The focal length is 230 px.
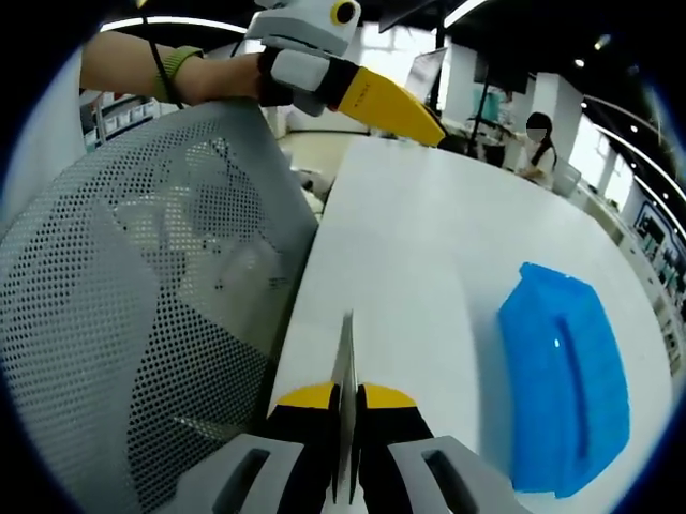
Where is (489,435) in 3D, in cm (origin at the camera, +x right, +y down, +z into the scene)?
(9.2, 10.4, 9.6)

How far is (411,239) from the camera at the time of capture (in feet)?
0.742

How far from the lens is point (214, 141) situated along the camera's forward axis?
120 millimetres

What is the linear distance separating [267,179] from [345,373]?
16.3cm

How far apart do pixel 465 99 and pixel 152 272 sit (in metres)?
4.666

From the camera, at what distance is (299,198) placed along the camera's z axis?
215 millimetres

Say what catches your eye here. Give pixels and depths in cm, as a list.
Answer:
- tweezers [347,354]: 13.7 cm

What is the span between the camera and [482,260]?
213mm

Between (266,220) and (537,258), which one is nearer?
(266,220)

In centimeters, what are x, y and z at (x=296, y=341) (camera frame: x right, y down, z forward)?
(-3.3, 4.4, 14.2)

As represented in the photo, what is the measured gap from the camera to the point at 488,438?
9.5 cm

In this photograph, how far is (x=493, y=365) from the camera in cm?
13.2

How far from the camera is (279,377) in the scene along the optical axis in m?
0.123

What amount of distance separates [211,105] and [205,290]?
13.8 cm

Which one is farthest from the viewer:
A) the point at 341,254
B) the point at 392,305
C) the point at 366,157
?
the point at 366,157

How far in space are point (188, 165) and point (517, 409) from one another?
0.268m

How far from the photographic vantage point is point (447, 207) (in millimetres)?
289

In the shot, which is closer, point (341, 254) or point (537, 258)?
point (341, 254)
